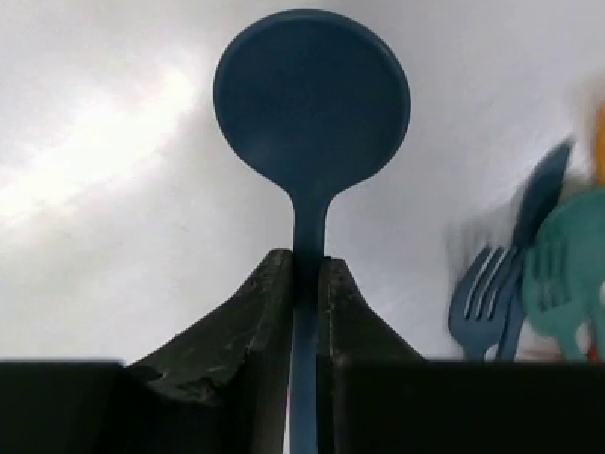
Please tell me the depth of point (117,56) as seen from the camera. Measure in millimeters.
198mm
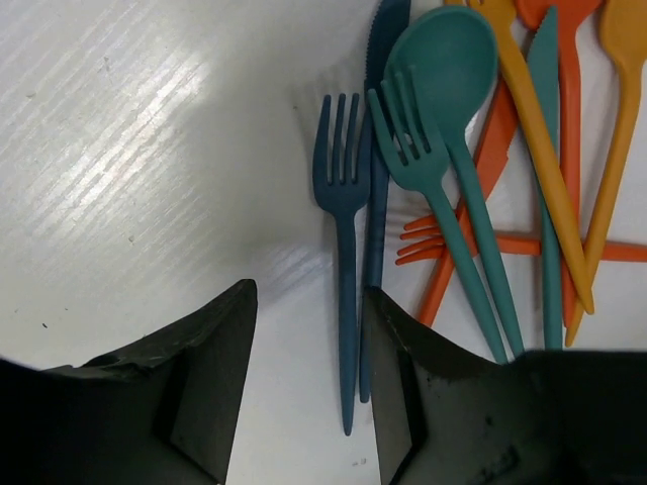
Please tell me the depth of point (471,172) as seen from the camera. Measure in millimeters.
156mm
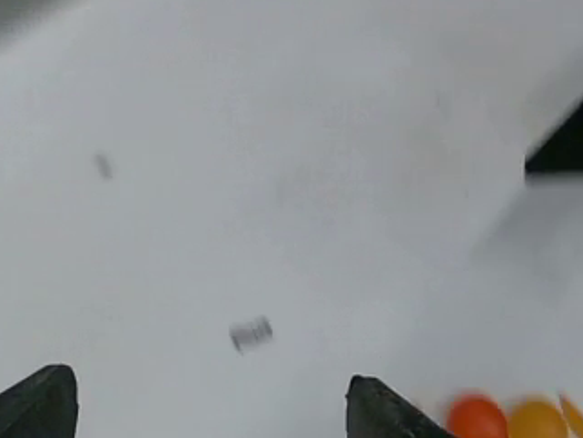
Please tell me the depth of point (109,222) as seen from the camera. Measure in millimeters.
489mm
